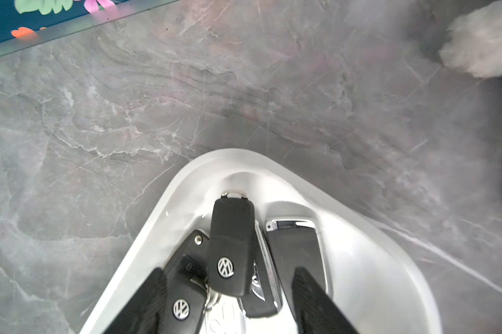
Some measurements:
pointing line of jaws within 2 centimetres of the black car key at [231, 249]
no

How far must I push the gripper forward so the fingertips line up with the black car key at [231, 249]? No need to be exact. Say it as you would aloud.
six centimetres

